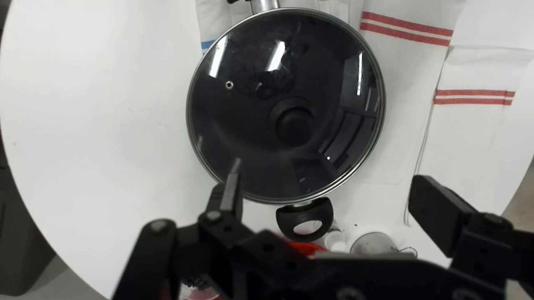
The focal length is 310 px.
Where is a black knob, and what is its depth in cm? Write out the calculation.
Pixel: (295, 120)
Endpoints: (292, 146), (296, 107)
Apparent size = √((296 - 292)² + (146 - 107)²) = 39 px
True size ≈ 4.4 cm
Distance = focal length × true size / apparent size = 310 × 4.4 / 39 = 35.0 cm
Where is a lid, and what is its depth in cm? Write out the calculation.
Pixel: (286, 105)
Endpoints: (205, 55), (368, 154)
Apparent size = √((368 - 205)² + (154 - 55)²) = 191 px
True size ≈ 23.5 cm
Distance = focal length × true size / apparent size = 310 × 23.5 / 191 = 38.1 cm
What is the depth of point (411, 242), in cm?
61.9
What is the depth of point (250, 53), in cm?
33.8
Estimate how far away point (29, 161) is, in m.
0.473
